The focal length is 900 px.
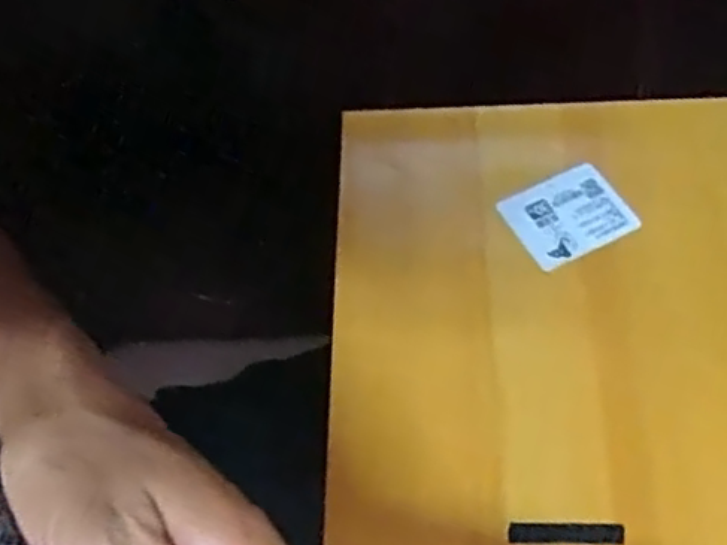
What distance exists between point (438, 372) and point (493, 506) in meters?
0.066

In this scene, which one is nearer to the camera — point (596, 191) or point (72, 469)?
point (72, 469)

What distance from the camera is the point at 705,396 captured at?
0.391m

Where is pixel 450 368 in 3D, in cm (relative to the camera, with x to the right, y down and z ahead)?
(4.0, 4.4, 41.1)

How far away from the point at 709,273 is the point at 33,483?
0.324 meters

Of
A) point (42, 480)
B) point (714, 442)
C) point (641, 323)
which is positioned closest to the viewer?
point (42, 480)

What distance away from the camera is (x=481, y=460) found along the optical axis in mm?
386

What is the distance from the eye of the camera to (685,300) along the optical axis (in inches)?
16.54

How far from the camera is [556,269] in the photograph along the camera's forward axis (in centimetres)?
44.2

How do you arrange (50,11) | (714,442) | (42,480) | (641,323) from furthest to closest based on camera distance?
(50,11) > (641,323) > (714,442) > (42,480)

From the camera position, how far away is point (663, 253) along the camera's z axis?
0.441 m

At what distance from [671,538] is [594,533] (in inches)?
1.21

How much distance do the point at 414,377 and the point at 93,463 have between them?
0.649 feet

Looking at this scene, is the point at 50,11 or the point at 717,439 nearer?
the point at 717,439

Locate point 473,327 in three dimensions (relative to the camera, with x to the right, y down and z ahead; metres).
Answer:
(0.053, 0.026, 0.424)

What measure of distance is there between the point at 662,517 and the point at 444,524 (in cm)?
9.1

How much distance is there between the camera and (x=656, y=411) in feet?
1.275

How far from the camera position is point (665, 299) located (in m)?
0.422

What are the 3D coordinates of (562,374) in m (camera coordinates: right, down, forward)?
(0.091, 0.047, 0.407)

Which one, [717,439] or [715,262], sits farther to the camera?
[715,262]

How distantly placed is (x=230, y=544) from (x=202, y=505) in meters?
0.012

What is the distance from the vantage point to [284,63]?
23.61 inches

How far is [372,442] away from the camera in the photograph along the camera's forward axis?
0.397m
